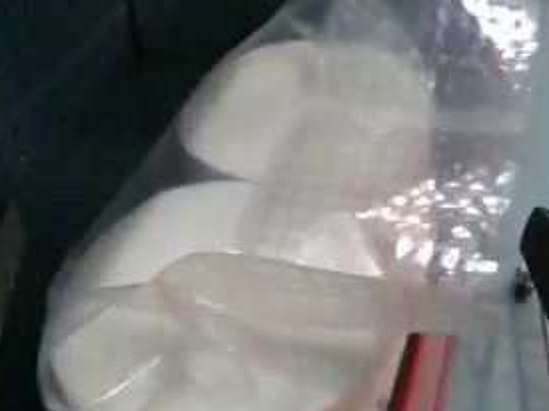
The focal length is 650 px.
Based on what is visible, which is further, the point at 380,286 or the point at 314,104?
the point at 314,104

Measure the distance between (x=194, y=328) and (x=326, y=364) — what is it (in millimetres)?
28

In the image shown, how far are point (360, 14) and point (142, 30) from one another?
1.492 feet

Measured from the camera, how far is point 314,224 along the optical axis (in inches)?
6.24

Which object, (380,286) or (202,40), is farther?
(202,40)

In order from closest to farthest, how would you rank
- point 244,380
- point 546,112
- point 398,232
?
1. point 244,380
2. point 398,232
3. point 546,112

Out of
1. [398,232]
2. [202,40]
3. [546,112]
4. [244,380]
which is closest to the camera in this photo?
[244,380]

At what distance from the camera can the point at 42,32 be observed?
488 mm

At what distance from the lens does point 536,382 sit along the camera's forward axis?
1394mm

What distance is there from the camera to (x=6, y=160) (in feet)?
1.549

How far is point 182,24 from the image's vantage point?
2.167ft

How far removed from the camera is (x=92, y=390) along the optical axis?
0.408 feet

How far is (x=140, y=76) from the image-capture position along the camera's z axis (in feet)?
1.931

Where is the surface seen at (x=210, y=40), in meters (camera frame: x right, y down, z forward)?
(-0.063, -0.155, 0.636)

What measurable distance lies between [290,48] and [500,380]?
4.397 feet

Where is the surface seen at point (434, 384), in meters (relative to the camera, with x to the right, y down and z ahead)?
(0.083, 0.095, 0.346)

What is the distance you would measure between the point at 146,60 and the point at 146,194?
1.510ft

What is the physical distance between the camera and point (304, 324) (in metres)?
0.139

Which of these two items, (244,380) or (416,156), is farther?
(416,156)

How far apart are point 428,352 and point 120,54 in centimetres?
39.3

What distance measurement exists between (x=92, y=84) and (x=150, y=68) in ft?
0.206

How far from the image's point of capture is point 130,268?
0.483ft

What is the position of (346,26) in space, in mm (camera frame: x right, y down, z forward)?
(21, -52, 202)
